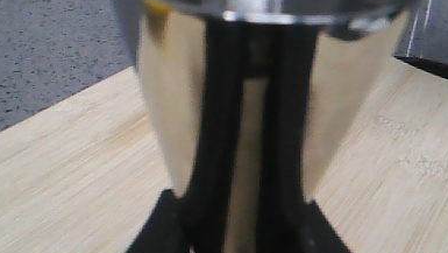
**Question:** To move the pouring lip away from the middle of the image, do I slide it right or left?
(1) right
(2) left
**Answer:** (1)

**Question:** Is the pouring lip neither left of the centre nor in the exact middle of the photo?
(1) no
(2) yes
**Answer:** (2)

